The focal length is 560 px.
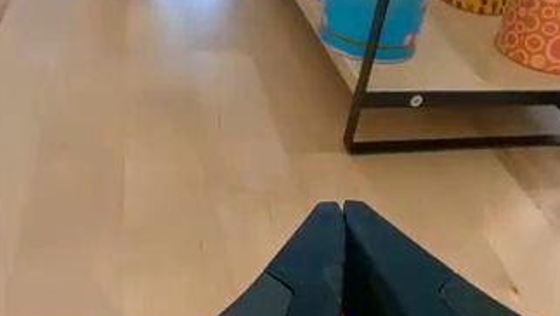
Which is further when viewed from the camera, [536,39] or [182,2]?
[182,2]

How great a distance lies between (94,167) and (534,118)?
0.318 metres

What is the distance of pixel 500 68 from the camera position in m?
0.377

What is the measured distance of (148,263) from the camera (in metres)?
0.262

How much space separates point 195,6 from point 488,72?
0.859ft

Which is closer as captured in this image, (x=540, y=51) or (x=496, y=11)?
(x=540, y=51)

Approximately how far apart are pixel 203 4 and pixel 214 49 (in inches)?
3.42

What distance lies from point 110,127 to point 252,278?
0.139 metres

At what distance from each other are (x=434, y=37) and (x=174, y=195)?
0.226 meters

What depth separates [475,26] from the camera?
0.430 m

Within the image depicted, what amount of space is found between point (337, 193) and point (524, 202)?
117 mm

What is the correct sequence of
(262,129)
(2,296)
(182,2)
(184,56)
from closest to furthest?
1. (2,296)
2. (262,129)
3. (184,56)
4. (182,2)

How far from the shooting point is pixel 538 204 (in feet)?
1.114

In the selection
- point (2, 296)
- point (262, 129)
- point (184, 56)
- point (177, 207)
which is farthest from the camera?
point (184, 56)

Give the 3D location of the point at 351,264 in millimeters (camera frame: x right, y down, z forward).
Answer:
(11, 16, 86)

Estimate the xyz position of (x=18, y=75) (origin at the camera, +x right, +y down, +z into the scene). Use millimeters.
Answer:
(-174, -55, 369)

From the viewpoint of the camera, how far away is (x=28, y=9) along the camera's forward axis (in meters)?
0.447

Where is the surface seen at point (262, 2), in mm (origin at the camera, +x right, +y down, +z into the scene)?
(-17, -148, 527)

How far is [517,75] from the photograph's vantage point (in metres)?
0.374

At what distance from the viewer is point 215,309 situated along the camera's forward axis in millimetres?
246

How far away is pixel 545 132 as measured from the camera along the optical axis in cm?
40.7

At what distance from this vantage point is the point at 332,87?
415mm

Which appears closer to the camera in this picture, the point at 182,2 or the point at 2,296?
the point at 2,296
